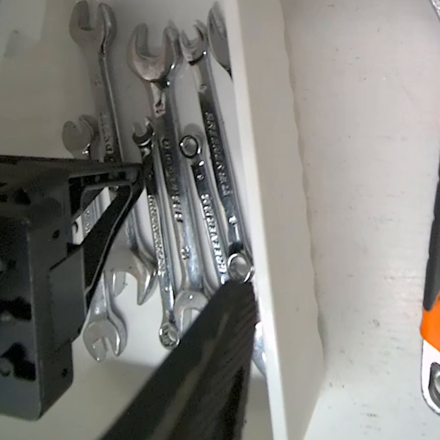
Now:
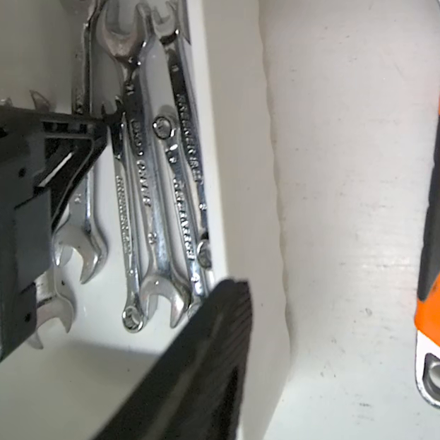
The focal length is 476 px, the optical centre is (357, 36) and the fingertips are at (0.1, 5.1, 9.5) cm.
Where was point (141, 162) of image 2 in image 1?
[173, 179]
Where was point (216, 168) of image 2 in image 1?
[256, 184]
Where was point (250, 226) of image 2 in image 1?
[285, 238]
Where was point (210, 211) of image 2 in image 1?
[245, 225]
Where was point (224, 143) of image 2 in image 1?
[262, 161]
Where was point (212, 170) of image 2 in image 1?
[251, 186]
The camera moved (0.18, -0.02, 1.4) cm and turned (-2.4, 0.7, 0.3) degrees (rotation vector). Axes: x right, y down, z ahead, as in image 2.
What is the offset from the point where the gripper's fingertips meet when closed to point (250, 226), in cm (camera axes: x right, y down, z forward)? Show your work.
Same point in image 1: (285, 238)
Lens distortion: small, but non-square pixels can throw off triangulation
Estimated depth ≈ 17.9 cm
Right of the camera ≈ -4.1 cm
Down from the camera ≈ 6.7 cm
Offset = (right, down, depth) - fingertips = (-4.1, 6.7, 17.9) - (0.1, 5.1, 9.5) = (-4.2, 1.6, 8.4) cm
If I closed now, would that point be between the fingertips? no
